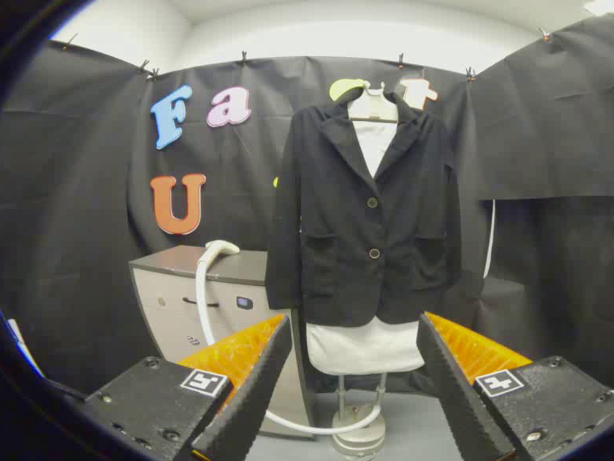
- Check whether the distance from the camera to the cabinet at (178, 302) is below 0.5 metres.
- no
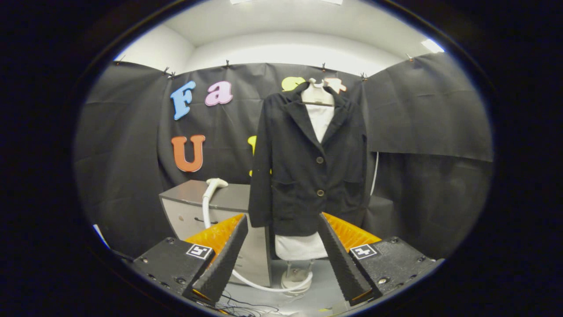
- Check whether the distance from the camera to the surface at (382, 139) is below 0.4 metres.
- no
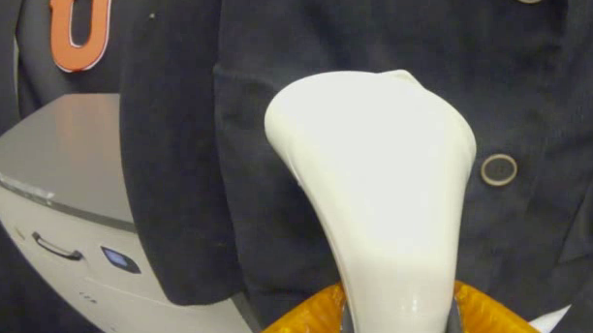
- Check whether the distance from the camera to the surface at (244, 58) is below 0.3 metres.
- yes
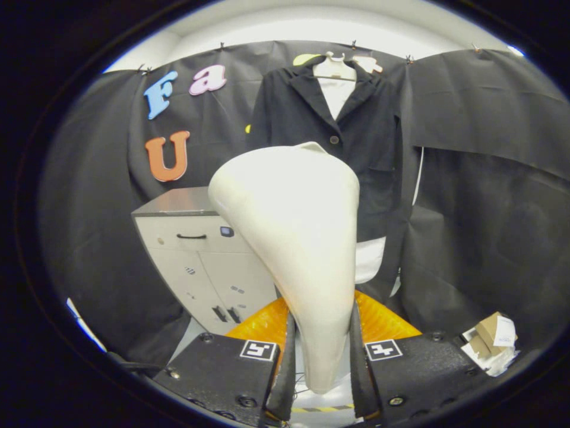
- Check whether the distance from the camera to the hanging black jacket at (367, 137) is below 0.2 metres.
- no
